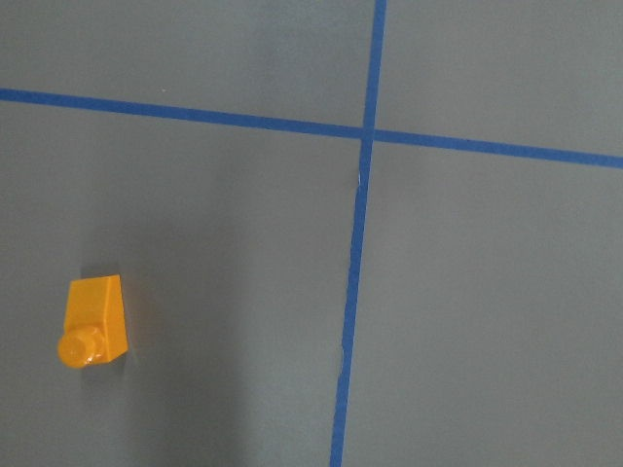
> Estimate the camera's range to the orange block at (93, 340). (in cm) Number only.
32.3
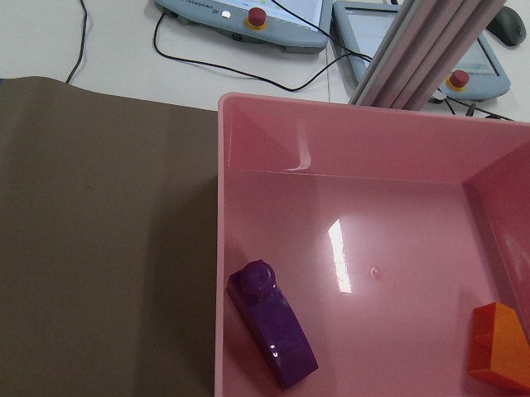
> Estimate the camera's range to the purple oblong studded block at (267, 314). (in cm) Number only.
29.4
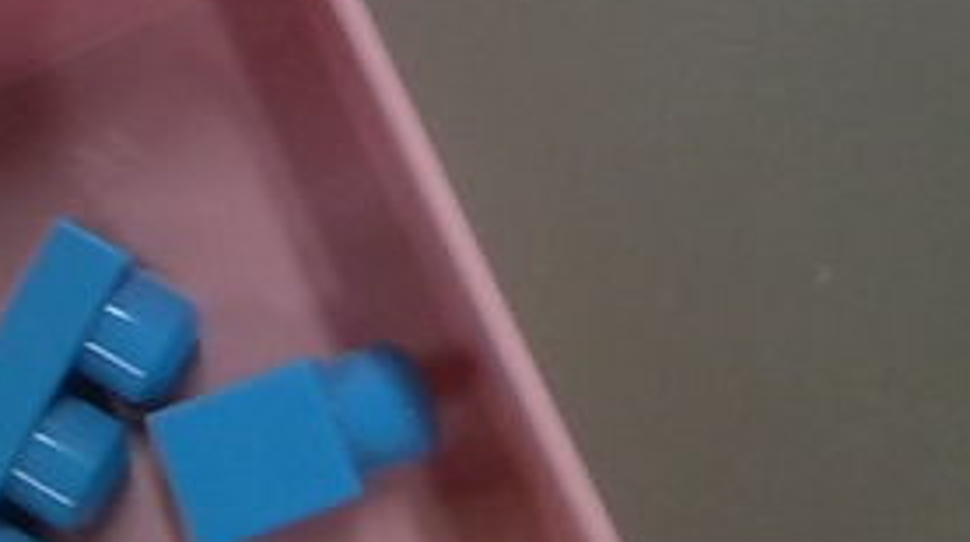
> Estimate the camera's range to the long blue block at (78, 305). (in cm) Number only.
35.4
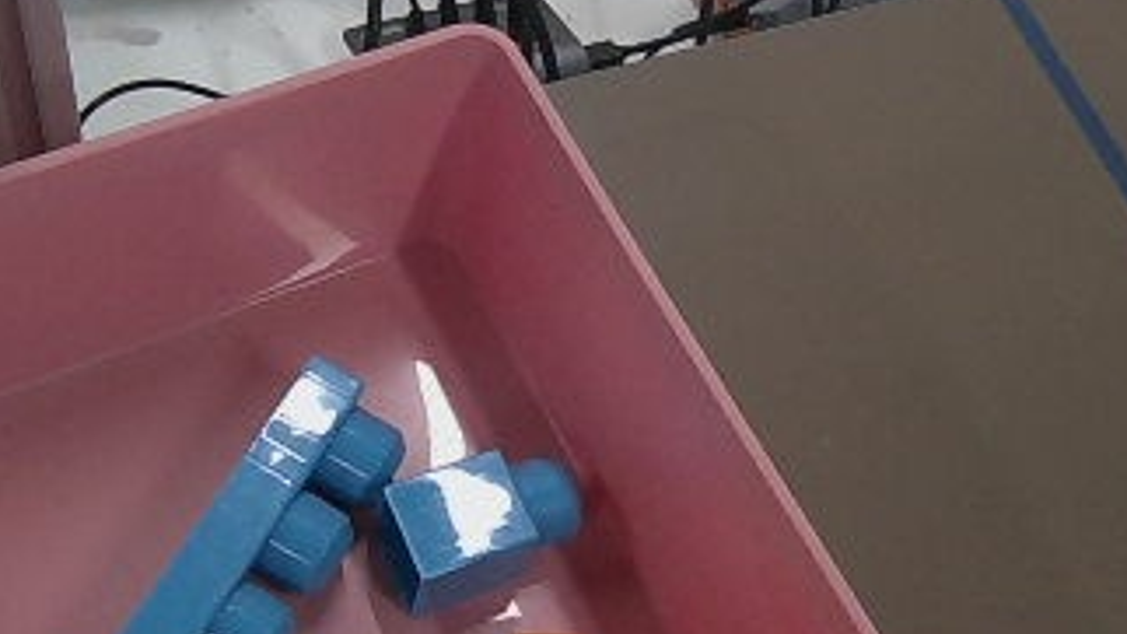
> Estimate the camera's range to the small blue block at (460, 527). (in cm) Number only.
47.1
